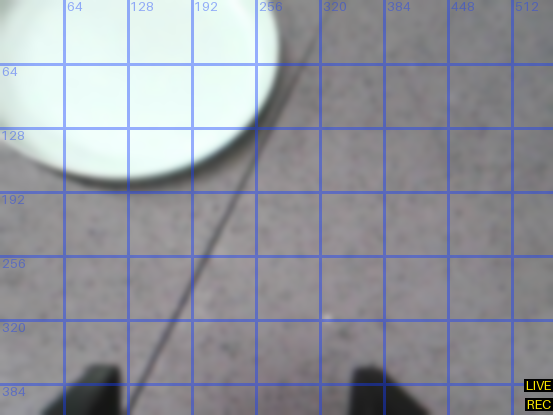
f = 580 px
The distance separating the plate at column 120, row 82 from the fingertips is 28.8 centimeters.
